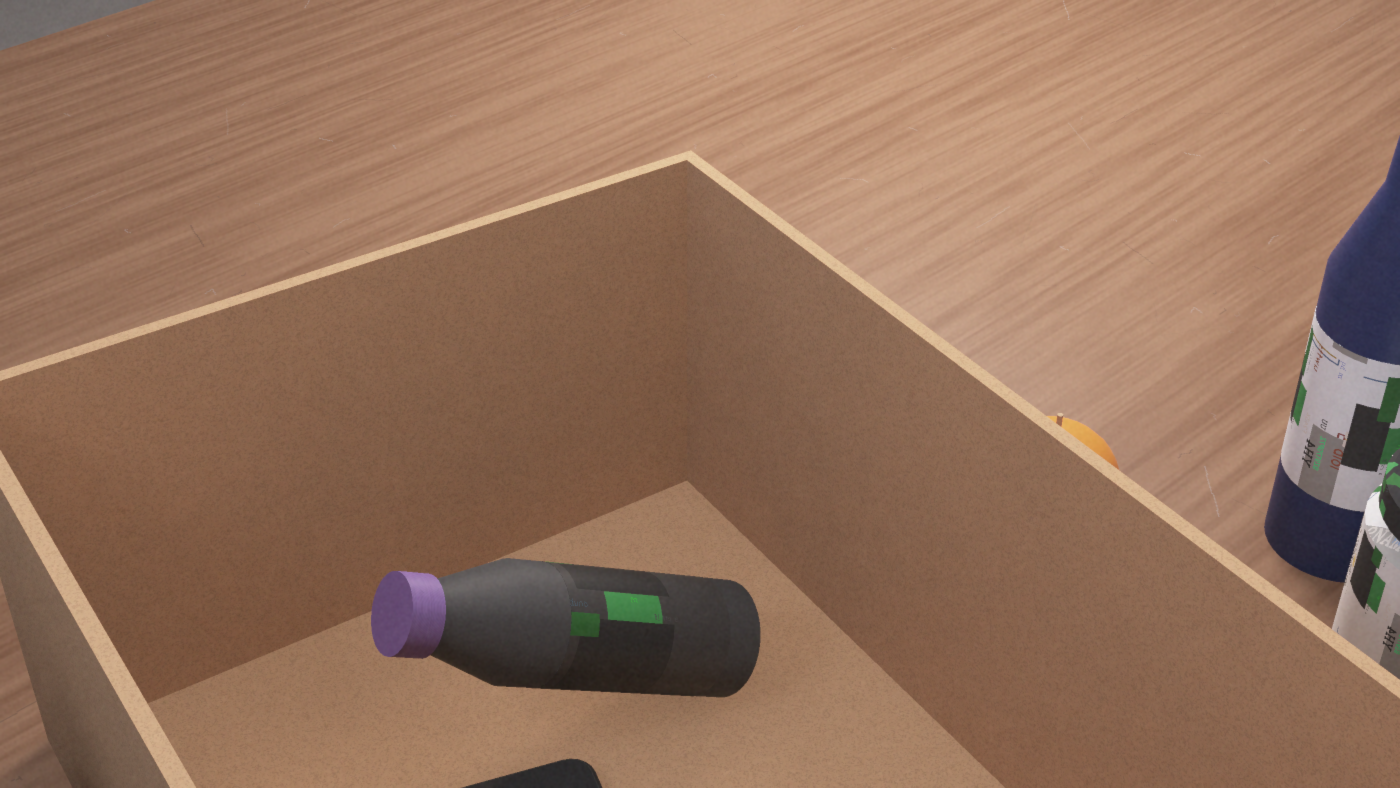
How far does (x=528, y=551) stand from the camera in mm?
813

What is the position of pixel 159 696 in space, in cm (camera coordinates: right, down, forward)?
(-21.5, 12.0, 74.1)

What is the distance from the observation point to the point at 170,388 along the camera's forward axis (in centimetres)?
67.0

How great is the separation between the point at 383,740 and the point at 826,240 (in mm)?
421

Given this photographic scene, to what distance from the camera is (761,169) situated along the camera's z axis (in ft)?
3.575

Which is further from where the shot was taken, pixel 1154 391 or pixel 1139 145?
pixel 1139 145

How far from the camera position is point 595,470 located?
81.6 centimetres

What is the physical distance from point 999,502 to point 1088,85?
597 millimetres

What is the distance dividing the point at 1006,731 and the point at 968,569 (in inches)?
2.57

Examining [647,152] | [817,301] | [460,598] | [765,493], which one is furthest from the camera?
[647,152]

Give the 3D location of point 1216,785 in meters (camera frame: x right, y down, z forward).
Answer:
(0.165, 0.125, 0.595)

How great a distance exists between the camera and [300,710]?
2.416ft

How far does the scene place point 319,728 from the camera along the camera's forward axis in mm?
729

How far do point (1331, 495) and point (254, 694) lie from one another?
45.0 centimetres

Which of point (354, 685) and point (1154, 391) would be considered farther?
point (1154, 391)

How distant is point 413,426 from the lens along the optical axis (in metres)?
0.744

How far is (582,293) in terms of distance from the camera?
29.87 inches
